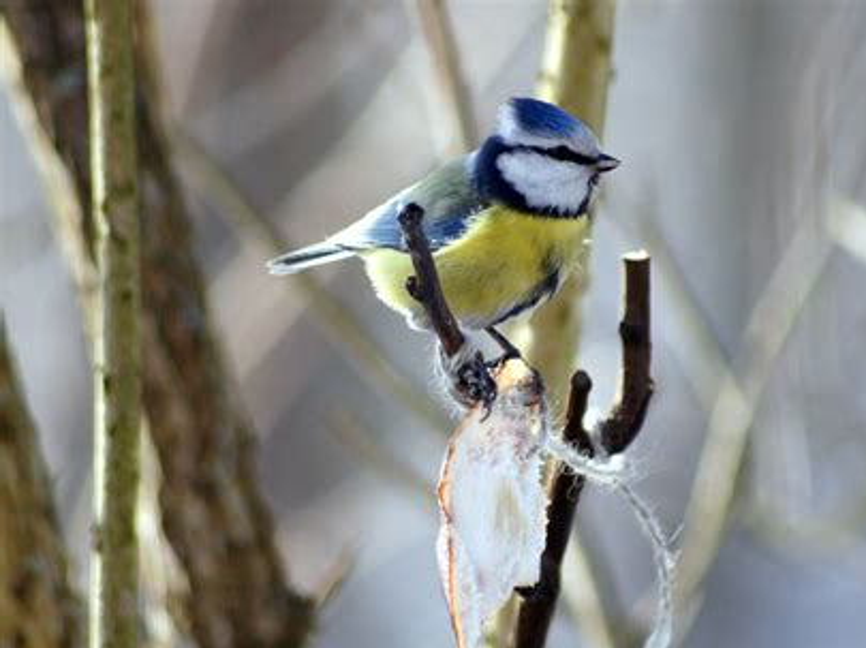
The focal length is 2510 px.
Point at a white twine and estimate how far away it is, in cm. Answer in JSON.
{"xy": [644, 525], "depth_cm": 72.2}
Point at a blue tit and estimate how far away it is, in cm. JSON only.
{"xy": [486, 219], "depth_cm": 86.4}
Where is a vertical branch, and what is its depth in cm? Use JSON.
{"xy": [552, 563], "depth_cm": 71.8}
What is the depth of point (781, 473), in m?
1.292
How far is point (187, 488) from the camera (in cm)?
98.8
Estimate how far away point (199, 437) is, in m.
0.989
